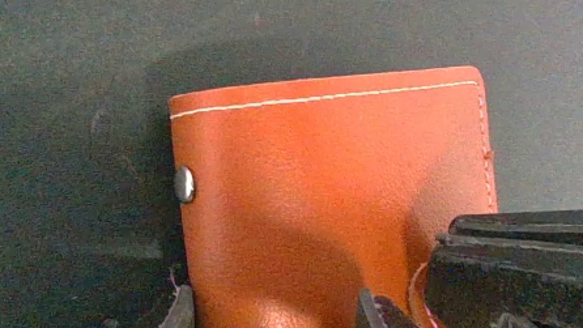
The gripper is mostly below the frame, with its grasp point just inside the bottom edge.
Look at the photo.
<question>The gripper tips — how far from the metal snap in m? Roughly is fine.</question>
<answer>Approximately 0.03 meters</answer>
